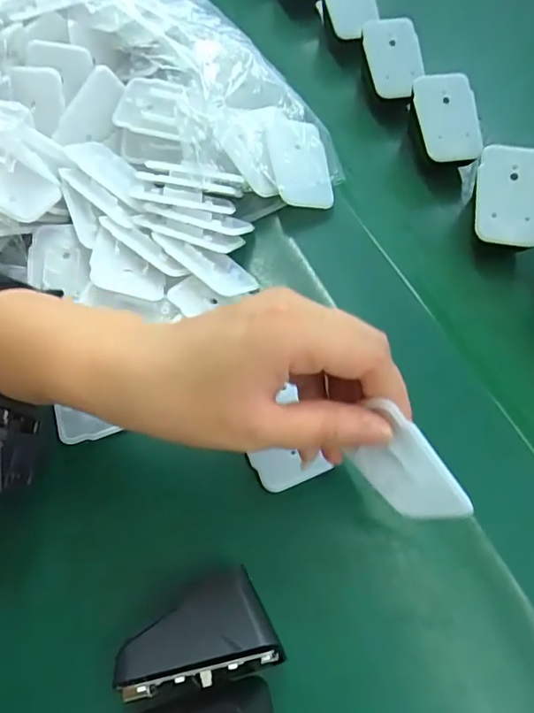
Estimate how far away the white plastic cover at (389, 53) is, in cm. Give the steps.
Opposite edges: (394, 18), (394, 99)
Physical size ~ 6.4 cm
Size in pixels = 99 - 18 = 81 px
Focal length ~ 510 px
Depth = focal length * physical size / size in pixels = 510 * 6.4 / 81 = 40.3 cm
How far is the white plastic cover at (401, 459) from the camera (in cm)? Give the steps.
Opposite edges: (367, 401), (470, 516)
Physical size ~ 6.7 cm
Size in pixels = sqrt((470 - 367)**2 + (516 - 401)**2) = 154 px
Depth = focal length * physical size / size in pixels = 510 * 6.7 / 154 = 22.2 cm
